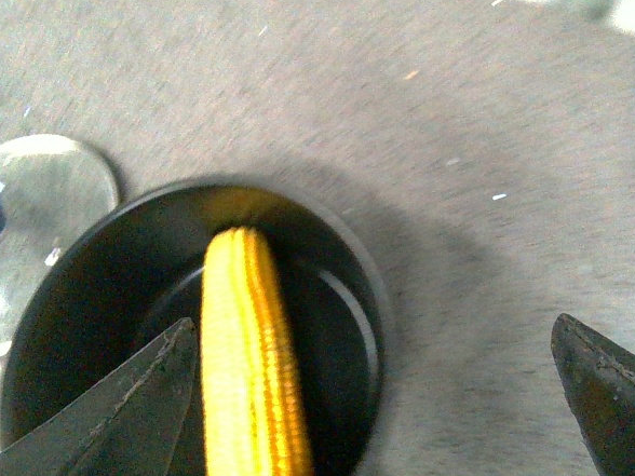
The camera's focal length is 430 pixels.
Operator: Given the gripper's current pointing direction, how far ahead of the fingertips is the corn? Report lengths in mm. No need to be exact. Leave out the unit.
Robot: 45
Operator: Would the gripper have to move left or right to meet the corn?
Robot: left
